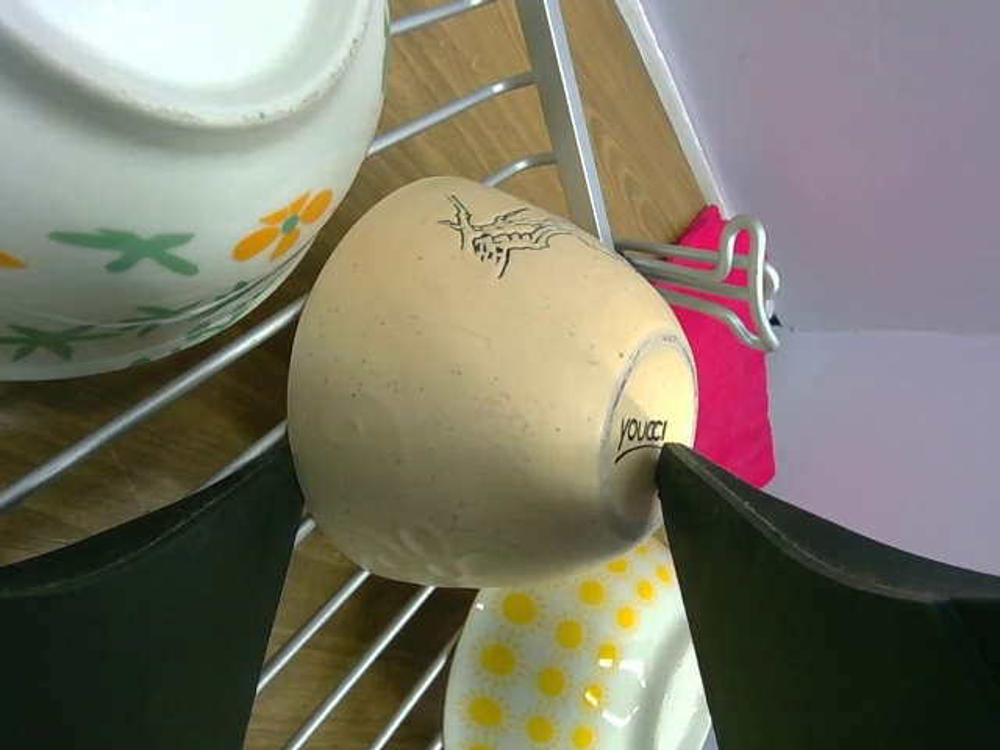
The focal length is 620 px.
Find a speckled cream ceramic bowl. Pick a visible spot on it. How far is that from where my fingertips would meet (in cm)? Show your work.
Where the fingertips would meet: at (479, 459), depth ≈ 14.9 cm
Speckled cream ceramic bowl: at (491, 383), depth ≈ 11.9 cm
Ahead = object depth - fingertip depth = 11.9 - 14.9 = -3.0 cm
Right of the fingertips ≈ 0.4 cm
Down from the fingertips ≈ -1.9 cm
Distance = sqrt(ahead^2 + right^2 + down^2) = sqrt((-3.0)^2 + 0.4^2 + (-1.9)^2) = 3.6 cm
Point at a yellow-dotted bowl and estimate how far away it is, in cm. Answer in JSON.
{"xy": [582, 660], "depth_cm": 18.0}
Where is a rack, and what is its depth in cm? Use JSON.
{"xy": [553, 77], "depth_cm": 16.9}
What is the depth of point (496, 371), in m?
0.119
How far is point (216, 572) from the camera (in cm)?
10.5
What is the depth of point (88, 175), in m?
0.067
